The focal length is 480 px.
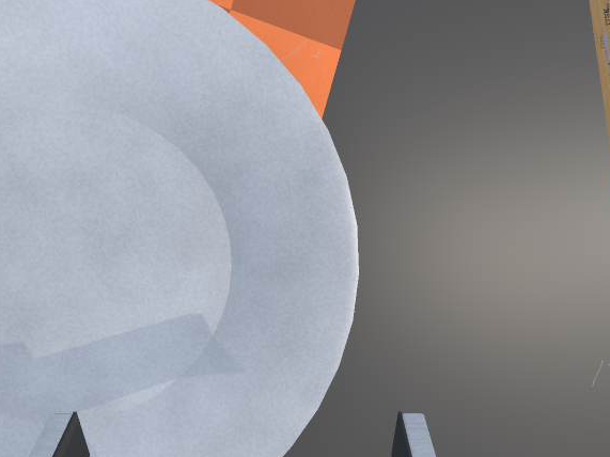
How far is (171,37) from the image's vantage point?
0.112m

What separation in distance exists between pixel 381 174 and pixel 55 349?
0.101m

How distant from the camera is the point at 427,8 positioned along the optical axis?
140 mm

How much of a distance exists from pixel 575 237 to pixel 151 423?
144 millimetres

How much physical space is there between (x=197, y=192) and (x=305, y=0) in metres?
0.061

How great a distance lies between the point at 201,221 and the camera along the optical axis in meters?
0.127

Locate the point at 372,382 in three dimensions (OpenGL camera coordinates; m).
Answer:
(0.021, -0.048, -0.150)

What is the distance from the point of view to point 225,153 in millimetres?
122

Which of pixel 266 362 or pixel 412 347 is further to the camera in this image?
pixel 412 347

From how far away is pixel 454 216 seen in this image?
0.493ft

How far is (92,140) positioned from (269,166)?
0.147 ft

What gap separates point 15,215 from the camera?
0.116m

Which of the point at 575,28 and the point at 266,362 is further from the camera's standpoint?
the point at 575,28

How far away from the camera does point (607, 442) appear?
0.175m

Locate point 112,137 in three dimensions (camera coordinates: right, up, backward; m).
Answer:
(-0.049, 0.023, -0.119)

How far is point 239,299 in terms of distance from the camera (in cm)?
13.0
